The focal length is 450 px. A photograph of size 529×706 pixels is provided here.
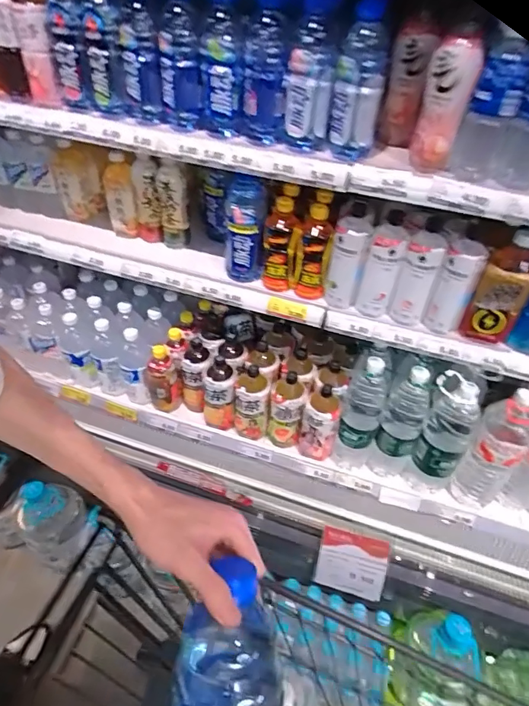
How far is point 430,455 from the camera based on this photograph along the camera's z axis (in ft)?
3.17

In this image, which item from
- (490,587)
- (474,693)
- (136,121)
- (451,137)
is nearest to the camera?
(451,137)

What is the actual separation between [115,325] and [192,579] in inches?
36.23

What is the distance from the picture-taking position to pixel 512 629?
3.219 feet

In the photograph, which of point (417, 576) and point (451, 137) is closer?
point (451, 137)

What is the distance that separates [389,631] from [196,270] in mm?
911

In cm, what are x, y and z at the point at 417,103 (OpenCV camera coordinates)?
(25.3, -41.2, 74.1)

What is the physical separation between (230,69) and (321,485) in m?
0.88

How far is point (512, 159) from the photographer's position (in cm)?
70.3

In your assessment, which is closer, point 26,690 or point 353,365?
point 26,690

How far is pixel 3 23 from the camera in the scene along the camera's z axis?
0.76 meters

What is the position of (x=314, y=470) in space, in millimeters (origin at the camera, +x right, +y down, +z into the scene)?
(120, 285, 1093)

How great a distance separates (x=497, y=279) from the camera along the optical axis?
0.80 metres

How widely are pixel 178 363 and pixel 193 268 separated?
0.795 ft

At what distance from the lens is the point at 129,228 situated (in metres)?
1.06

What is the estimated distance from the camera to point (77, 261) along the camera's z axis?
3.453 ft

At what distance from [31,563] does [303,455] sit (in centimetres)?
98.6

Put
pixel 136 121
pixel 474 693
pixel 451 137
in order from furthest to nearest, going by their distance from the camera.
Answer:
pixel 474 693 → pixel 136 121 → pixel 451 137

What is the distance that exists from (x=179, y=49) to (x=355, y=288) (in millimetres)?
505

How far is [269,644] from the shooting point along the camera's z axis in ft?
1.12

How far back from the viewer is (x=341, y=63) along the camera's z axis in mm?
670

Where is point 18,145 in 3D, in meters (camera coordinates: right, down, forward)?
(-0.560, -0.473, 1.024)

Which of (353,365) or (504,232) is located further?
(353,365)
